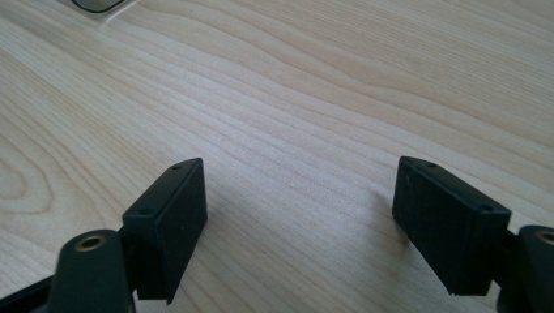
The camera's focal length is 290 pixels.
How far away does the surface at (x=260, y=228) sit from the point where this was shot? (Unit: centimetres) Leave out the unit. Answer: 10
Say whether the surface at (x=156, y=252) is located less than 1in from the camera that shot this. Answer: No
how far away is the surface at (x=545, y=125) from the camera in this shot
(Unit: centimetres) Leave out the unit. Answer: 13
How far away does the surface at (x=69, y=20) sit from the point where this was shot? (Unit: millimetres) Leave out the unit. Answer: 162
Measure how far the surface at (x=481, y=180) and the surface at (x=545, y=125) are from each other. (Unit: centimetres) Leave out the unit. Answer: 5
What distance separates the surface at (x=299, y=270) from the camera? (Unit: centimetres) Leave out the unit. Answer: 10
